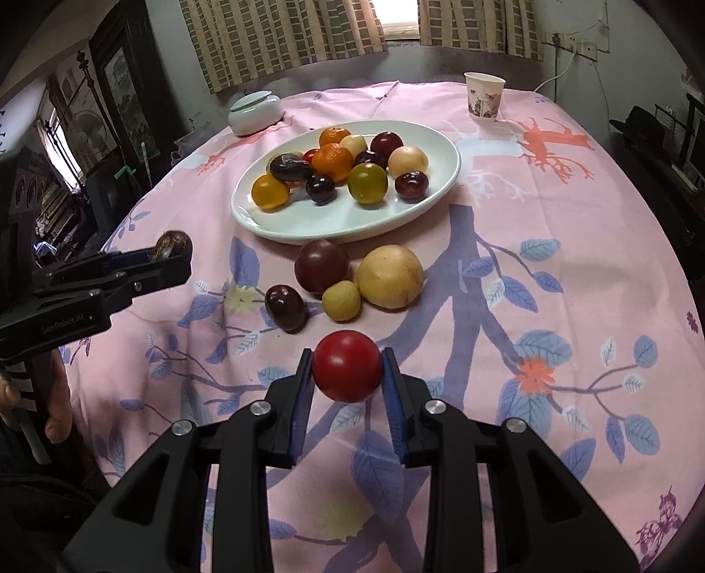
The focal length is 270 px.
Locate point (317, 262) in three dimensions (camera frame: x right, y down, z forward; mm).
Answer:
(-21, -17, 186)

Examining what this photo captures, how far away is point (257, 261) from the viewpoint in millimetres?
243

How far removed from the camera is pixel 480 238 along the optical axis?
0.206 m

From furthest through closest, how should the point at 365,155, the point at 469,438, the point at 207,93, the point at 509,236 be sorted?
the point at 207,93 > the point at 365,155 > the point at 509,236 > the point at 469,438

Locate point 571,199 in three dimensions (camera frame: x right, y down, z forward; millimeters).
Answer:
(235, -94, 202)

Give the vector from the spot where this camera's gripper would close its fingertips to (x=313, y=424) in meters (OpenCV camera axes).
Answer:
(-0.022, 0.045, 0.018)

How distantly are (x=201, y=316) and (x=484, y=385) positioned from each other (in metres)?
0.228

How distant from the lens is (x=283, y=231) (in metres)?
0.255

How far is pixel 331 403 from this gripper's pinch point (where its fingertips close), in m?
0.043

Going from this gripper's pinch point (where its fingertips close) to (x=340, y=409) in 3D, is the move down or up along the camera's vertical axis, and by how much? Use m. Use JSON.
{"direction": "down", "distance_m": 0.036}

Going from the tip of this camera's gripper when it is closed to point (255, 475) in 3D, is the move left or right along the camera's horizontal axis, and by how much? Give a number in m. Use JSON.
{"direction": "left", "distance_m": 0.022}

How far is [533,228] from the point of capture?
19.6cm

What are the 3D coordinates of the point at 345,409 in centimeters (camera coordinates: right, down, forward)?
(-0.2, 7.2, 15.0)

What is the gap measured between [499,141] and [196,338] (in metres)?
0.433

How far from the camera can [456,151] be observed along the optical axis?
0.781 feet

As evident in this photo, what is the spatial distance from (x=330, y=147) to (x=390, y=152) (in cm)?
6.7

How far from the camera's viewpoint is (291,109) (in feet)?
1.904

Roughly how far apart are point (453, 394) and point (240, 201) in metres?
0.276

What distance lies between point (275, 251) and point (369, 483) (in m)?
0.204

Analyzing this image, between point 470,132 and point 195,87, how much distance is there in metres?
1.611

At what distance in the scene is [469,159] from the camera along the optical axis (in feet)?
0.928

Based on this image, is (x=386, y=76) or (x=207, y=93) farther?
(x=207, y=93)

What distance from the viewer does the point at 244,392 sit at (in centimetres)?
16.5

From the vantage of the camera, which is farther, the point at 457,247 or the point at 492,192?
the point at 492,192

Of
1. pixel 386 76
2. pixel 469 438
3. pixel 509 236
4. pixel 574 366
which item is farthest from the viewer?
pixel 386 76

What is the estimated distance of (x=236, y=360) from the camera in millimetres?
181

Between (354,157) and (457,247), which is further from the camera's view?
(354,157)
